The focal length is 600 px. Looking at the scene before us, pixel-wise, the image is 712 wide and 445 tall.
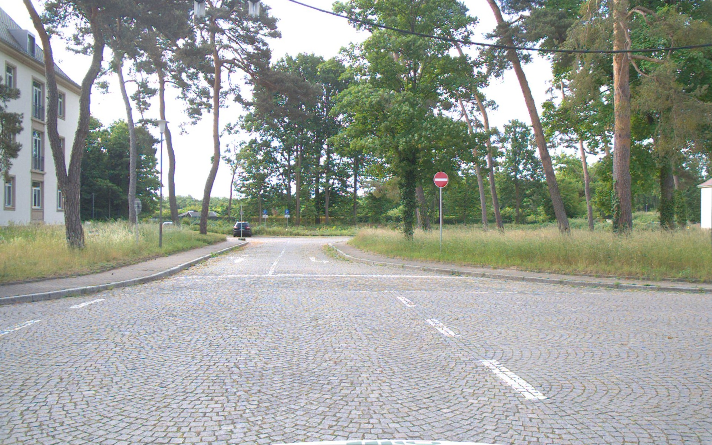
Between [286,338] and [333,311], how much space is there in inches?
98.5

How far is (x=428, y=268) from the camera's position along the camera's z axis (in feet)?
68.3

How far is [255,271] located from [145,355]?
40.2 feet

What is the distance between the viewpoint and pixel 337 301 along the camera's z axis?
38.2 ft

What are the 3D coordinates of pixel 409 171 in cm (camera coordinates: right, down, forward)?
(225, -214, 2825)

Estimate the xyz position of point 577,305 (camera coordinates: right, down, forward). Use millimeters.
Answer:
(4142, 1572, 11469)

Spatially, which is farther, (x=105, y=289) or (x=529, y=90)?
(x=529, y=90)

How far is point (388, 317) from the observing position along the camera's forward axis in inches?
381

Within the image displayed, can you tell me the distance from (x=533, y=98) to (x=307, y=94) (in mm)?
19368

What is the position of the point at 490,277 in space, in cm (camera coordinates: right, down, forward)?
(392, 170, 1826)

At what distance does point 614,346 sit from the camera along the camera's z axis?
294 inches

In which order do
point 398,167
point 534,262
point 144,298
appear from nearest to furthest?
point 144,298 < point 534,262 < point 398,167

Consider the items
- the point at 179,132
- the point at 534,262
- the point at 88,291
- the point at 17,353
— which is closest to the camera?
the point at 17,353

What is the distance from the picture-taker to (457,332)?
8.40m

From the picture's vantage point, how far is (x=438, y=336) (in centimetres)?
802

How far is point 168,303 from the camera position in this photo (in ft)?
36.1

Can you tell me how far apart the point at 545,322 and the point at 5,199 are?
3905 centimetres

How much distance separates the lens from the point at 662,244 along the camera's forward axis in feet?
58.1

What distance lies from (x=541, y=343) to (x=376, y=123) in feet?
65.2

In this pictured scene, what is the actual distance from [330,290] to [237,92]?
33.5 m

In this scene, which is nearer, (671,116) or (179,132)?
(671,116)

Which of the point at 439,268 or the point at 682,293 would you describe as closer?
the point at 682,293

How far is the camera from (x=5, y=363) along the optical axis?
6.24m
